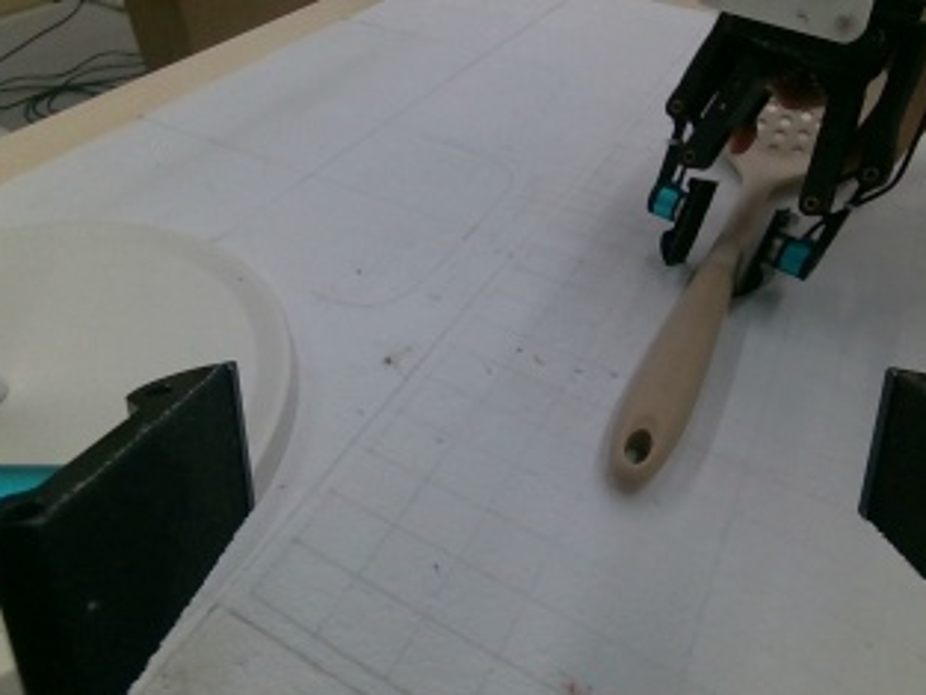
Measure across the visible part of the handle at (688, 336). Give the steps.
Actual span ≈ 2.2 cm
Edges: (663, 326), (715, 347)
Apparent span = sqrt((715 - 663)^2 + (347 - 326)^2) = 56 px
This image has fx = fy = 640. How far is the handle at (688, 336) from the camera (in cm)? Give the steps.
Depth = focal length * actual span / apparent span = 640 * 2.2 / 56 = 25.1 cm
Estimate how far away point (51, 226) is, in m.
0.288
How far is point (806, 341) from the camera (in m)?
0.278
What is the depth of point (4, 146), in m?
0.365
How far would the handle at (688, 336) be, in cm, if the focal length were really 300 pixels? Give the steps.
Depth = focal length * actual span / apparent span = 300 * 2.2 / 56 = 11.8 cm
